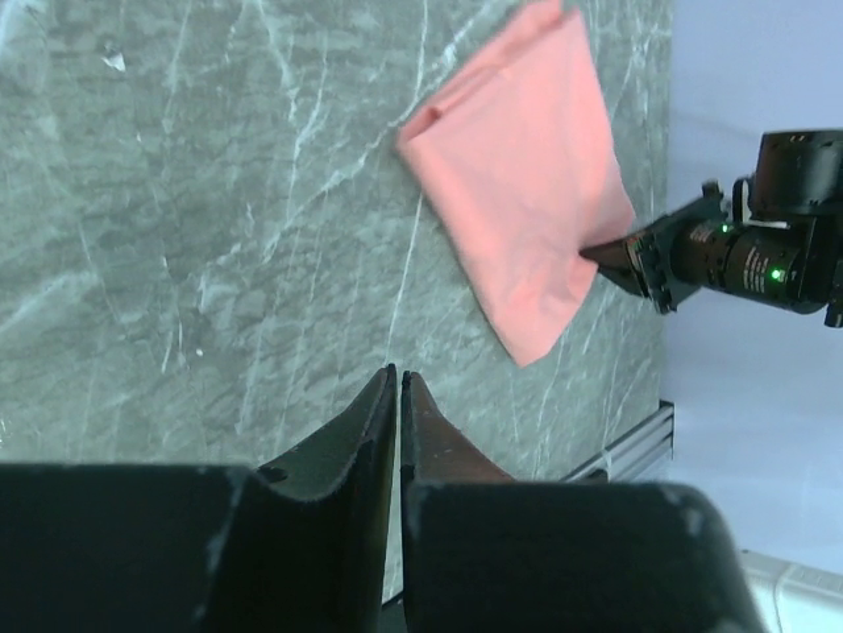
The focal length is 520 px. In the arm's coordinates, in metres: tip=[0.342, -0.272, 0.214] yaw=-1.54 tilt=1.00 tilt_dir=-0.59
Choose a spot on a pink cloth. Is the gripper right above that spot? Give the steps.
Pink cloth: pixel (510, 152)
Going straight down, the gripper lands at: (183, 315)
Gap right in the picture ≈ 0.262 m
Gap up in the picture ≈ 0.122 m
Picture right, in the arm's axes = (cos(yaw), sin(yaw)) = (cos(-1.54), sin(-1.54)) = (0.031, -1.000)
Picture up, in the arm's axes = (-sin(yaw), cos(yaw)) = (1.000, 0.031)
Move = gap right × picture right + gap up × picture up = 0.262 × (0.031, -1.000) + 0.122 × (1.000, 0.031) = (0.130, -0.258) m
Target = tip + move = (0.342, -0.272) + (0.130, -0.258) = (0.472, -0.530) m
Length of the move = √(0.130² + (-0.258)²) = 0.289 m
Lined up (within 0.02 m)? 0.289 ≥ 0.02, so no
